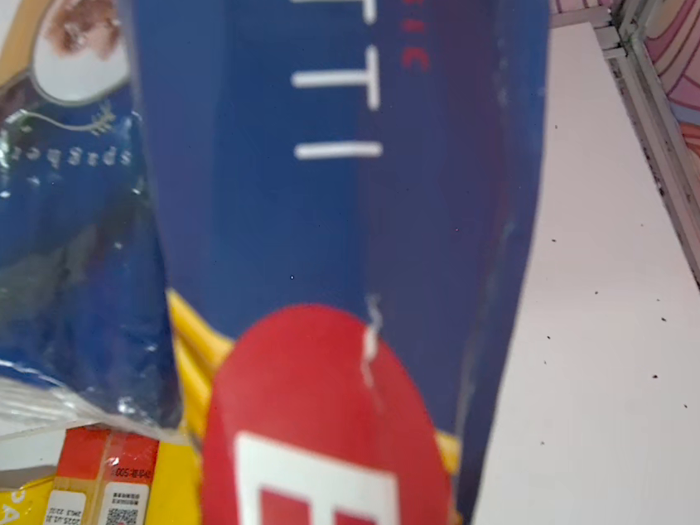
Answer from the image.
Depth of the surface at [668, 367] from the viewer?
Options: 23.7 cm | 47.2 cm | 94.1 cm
47.2 cm
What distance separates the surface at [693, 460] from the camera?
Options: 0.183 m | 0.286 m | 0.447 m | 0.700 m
0.447 m
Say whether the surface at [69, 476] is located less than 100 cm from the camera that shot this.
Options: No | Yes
Yes
